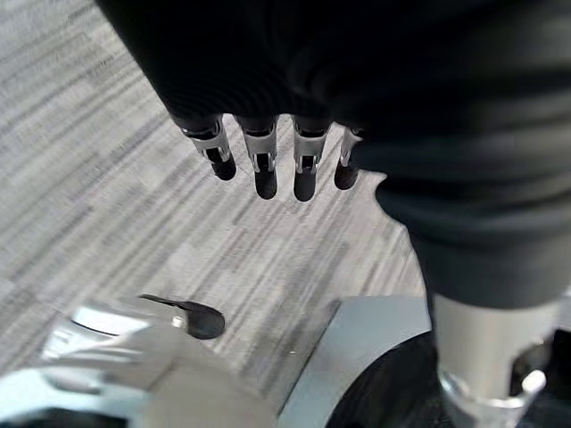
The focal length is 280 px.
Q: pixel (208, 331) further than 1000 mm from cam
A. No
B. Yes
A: A. No
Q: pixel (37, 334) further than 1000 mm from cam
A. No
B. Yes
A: A. No
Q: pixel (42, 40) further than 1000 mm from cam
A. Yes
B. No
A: B. No
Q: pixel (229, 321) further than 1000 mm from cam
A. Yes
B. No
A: B. No
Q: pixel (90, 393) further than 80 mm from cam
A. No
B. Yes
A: B. Yes
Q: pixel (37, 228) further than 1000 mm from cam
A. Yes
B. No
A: B. No
